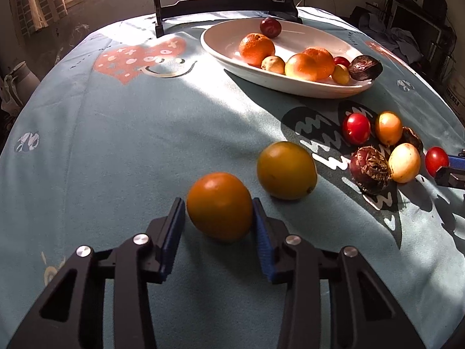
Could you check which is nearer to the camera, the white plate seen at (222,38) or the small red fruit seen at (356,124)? The small red fruit, it seems.
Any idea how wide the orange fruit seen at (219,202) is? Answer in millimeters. Looks like 36 mm.
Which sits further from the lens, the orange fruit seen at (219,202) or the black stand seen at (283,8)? The black stand, by depth.
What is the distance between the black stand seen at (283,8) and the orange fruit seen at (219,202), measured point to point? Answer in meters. It's about 0.558 m.
